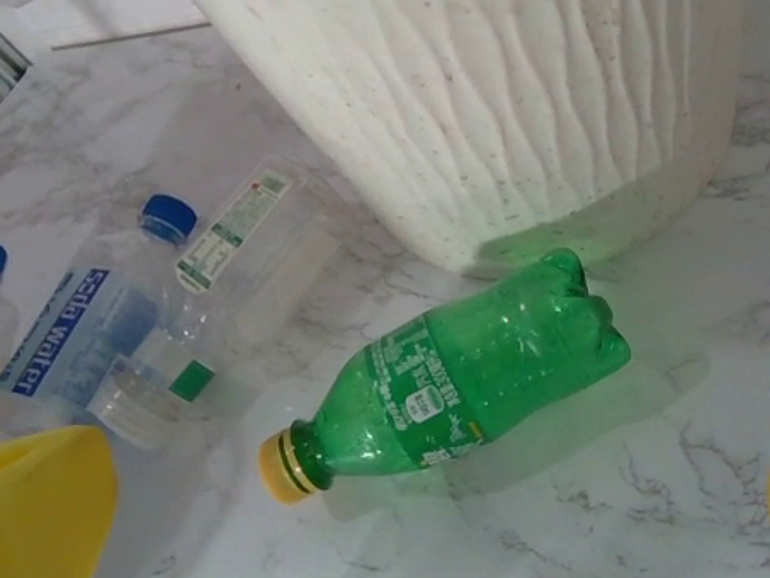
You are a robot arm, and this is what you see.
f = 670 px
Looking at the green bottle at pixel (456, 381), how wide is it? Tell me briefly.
5.7 cm wide.
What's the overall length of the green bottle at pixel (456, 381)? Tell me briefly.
My estimate is 14.2 cm.
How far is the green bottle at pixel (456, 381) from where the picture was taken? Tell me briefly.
25.7 cm, roughly.
